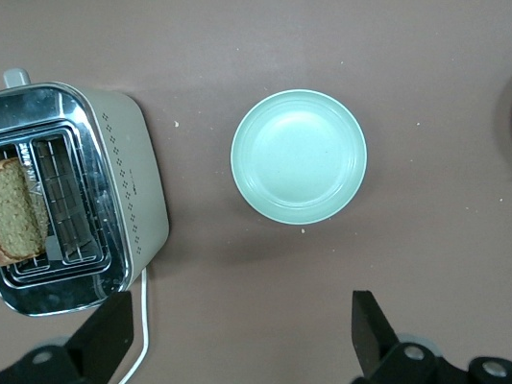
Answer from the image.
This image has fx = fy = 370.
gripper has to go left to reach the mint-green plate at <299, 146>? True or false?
false

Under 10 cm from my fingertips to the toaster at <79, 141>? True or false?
false

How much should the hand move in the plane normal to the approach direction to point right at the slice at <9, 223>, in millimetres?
left by 248 mm and down by 21 mm

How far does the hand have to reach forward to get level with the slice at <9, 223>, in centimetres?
roughly 20.2 cm

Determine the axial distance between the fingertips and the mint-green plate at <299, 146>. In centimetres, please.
roughly 39.9 cm

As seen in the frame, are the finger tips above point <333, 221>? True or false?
false

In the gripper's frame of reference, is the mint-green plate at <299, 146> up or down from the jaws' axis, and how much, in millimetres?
up by 44 mm

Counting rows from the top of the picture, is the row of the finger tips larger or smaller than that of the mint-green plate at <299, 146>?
larger

